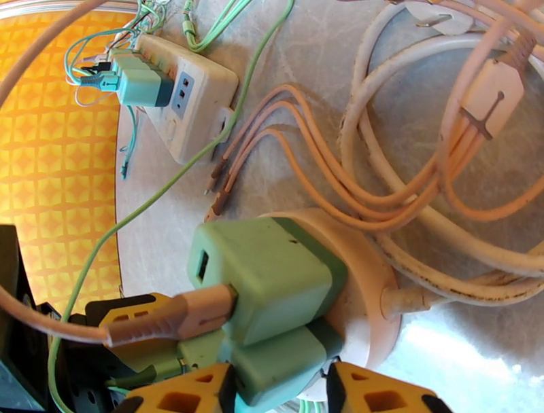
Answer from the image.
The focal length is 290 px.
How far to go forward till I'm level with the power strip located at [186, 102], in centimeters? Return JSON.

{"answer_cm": 15.5}

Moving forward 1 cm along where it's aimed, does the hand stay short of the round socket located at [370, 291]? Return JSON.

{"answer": true}

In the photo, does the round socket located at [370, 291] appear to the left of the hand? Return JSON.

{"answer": false}

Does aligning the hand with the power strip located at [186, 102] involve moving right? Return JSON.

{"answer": false}

